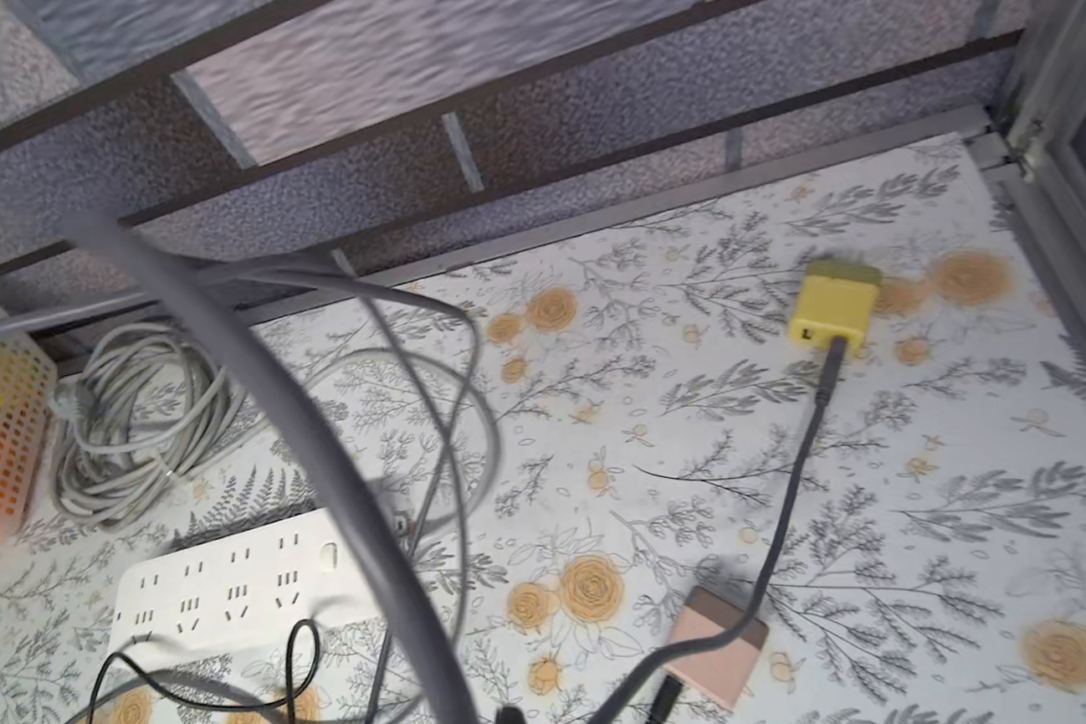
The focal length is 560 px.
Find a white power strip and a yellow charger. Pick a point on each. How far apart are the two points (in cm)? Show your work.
White power strip: at (217, 598), depth ≈ 40.5 cm
Yellow charger: at (836, 301), depth ≈ 34.2 cm
Difference across the image ≈ 44.6 cm
Depth difference = 40.5 - 34.2 = 6.3 cm
Straight-line distance = √(difference across the image² + depth difference²) = √(44.6² + 6.3²) = 45.0 cm
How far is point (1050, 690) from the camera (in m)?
0.260
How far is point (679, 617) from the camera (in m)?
0.314
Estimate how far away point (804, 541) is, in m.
0.318
